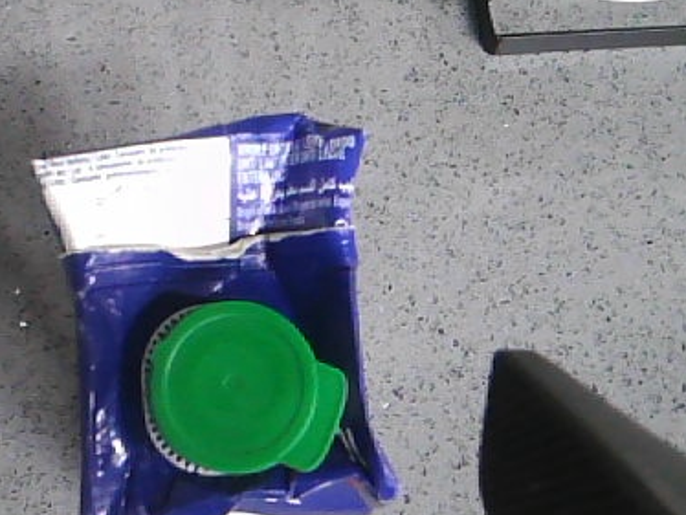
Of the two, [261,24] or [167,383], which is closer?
[167,383]

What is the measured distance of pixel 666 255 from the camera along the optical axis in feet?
1.302

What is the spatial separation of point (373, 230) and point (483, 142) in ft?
0.217

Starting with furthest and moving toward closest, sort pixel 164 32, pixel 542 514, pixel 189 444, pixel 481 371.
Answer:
pixel 164 32 → pixel 481 371 → pixel 189 444 → pixel 542 514

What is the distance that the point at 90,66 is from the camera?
397 millimetres

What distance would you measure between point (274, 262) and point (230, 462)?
3.8 cm

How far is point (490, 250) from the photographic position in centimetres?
38.9

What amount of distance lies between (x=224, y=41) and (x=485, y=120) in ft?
0.408

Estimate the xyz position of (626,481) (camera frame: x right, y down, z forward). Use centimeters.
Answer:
(2.4, 1.9, 8.3)

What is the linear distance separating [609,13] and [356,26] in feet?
0.389

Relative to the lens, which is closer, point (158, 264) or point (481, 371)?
point (158, 264)

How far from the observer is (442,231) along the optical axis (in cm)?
39.0

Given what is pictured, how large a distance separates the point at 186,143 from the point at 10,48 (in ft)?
0.866

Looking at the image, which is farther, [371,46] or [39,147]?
[371,46]

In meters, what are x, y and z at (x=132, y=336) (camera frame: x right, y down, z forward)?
(-0.040, 0.015, 0.169)

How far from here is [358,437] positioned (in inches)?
6.81

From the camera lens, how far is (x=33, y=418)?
13.63 inches

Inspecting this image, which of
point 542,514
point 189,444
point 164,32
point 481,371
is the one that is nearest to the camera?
point 542,514

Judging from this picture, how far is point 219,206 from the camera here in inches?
6.85

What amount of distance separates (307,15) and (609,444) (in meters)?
0.356

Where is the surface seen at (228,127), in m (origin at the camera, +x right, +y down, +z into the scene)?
(-0.023, -0.026, 0.178)

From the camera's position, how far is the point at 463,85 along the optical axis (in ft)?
1.356

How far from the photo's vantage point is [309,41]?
413 mm
